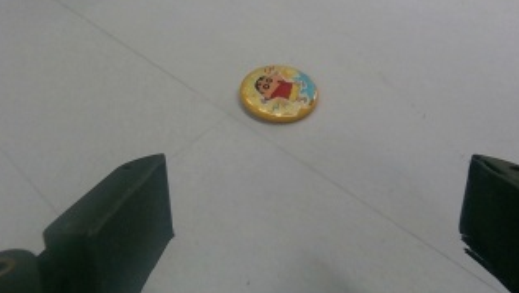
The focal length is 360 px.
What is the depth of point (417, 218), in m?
0.16
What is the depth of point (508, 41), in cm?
25.2
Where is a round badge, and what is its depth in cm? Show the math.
Location: (278, 89)
Edge pixels: (240, 93), (317, 93)
Size in the image = 317 - 240 = 77 px
True size: about 4.3 cm
Distance = focal length * true size / size in the image = 360 * 4.3 / 77 = 20.1 cm
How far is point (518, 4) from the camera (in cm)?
28.6
